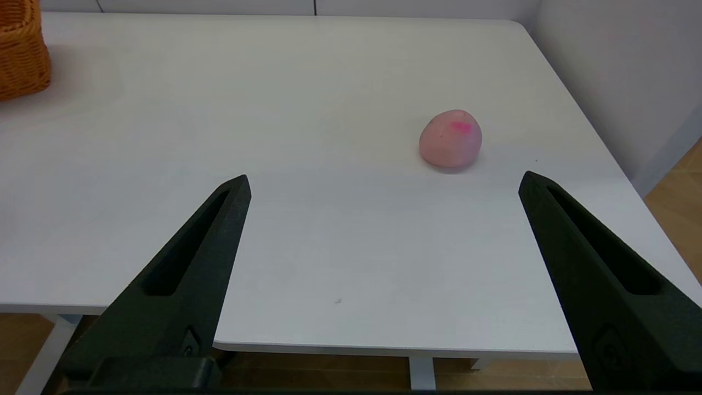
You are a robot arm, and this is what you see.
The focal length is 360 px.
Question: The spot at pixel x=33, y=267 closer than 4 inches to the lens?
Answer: no

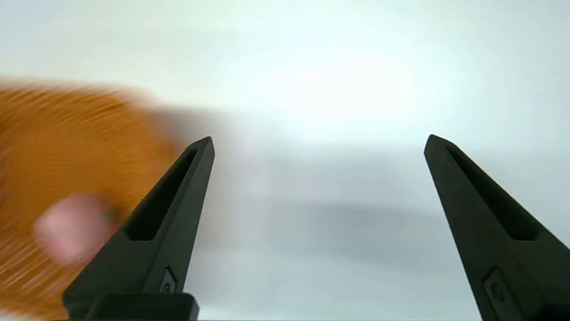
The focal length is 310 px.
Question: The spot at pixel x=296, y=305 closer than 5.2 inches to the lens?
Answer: no

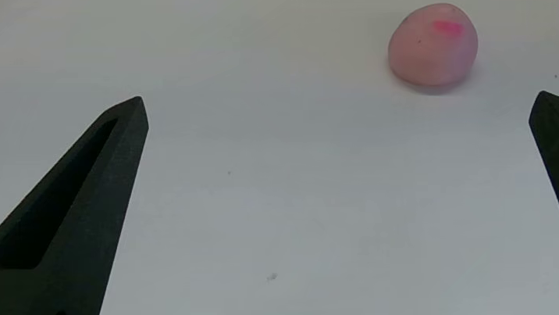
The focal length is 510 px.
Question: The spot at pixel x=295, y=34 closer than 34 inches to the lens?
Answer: yes

